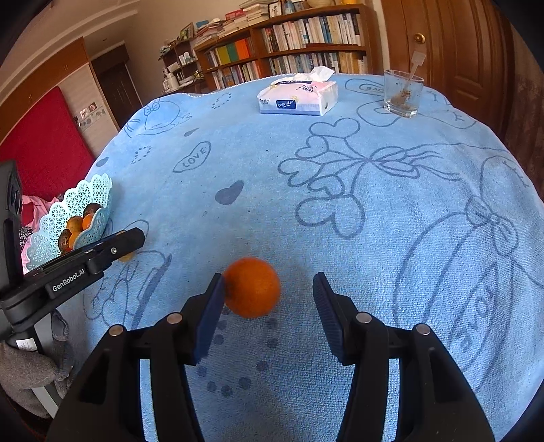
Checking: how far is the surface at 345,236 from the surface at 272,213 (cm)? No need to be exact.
My estimate is 7 centimeters.
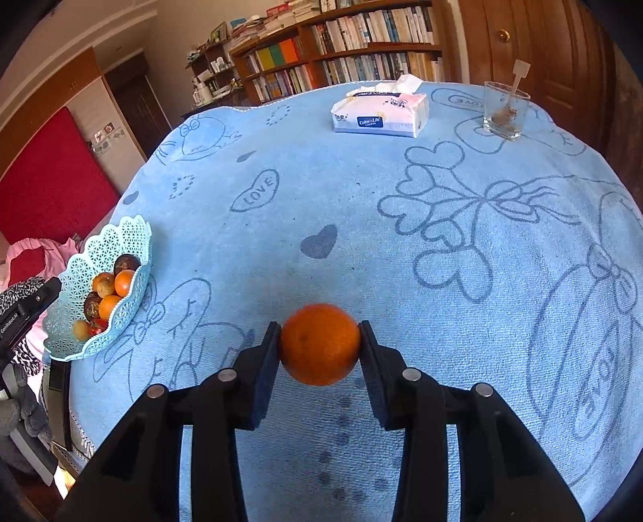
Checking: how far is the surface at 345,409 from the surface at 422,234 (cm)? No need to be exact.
My estimate is 14 centimeters.
